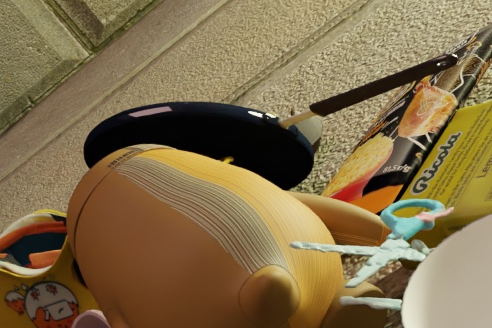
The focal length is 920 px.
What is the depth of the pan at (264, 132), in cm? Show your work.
Edge pixels: (89, 132), (448, 68)
Actual size ≈ 29.3 cm
Size in pixels = √((448 − 89)² + (132 − 68)²) = 365 px
Distance = focal length × actual size / size in pixels = 920 × 29.3 / 365 = 73.9 cm
